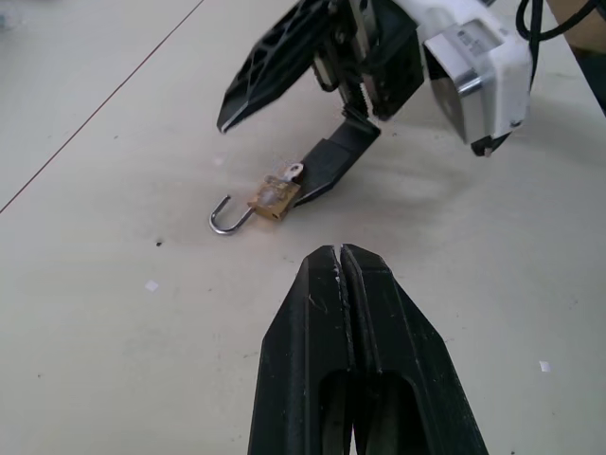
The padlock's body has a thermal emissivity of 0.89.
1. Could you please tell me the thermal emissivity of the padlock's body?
The thermal emissivity of the padlock's body is 0.89.
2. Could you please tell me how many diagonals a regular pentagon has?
A regular pentagon has five diagonals.
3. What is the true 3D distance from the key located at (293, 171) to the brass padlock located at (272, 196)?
22 mm.
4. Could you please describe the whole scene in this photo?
A pale work surface holds a small open brass padlock, with a robotic gripper's dark fingers around it. Another pair of black gripper fingers points in from the bottom edge, and a thin dark red line crosses the upper left of the surface.
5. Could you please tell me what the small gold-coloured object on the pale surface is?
An open brass padlock.
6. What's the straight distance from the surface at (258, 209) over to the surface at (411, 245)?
88 mm.
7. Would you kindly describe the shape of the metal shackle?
It is curved like a hook or the letter U.
